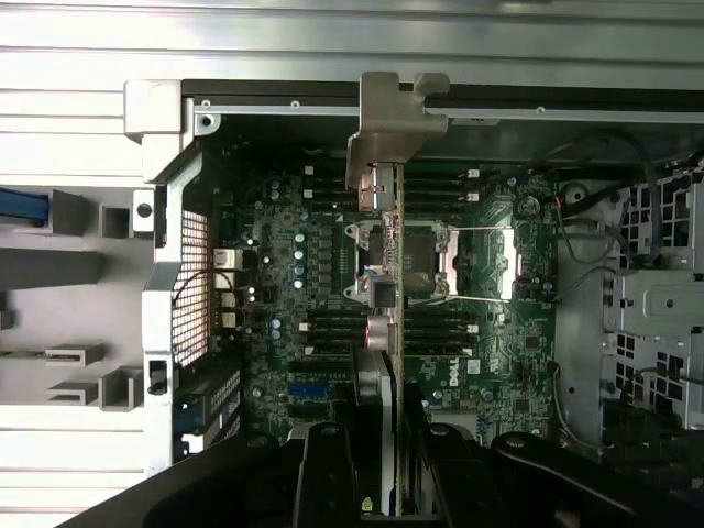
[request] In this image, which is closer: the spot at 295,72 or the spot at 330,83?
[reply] spot at 330,83
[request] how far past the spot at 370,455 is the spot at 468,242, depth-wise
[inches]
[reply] 10.4
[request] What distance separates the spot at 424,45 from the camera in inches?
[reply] 16.2
